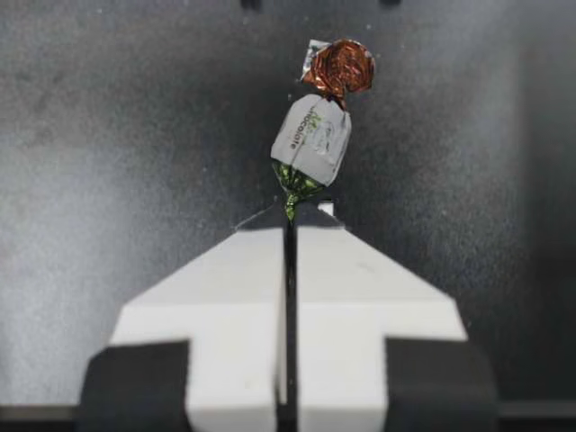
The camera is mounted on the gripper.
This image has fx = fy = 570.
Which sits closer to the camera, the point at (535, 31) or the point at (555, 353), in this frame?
The point at (555, 353)

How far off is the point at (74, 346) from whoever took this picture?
329 mm

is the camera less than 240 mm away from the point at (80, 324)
No

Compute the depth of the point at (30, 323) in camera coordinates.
333 mm

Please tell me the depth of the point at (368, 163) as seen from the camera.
362 mm

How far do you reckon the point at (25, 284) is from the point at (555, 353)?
311 mm

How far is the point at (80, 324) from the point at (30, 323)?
30 mm

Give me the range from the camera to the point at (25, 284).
340 mm

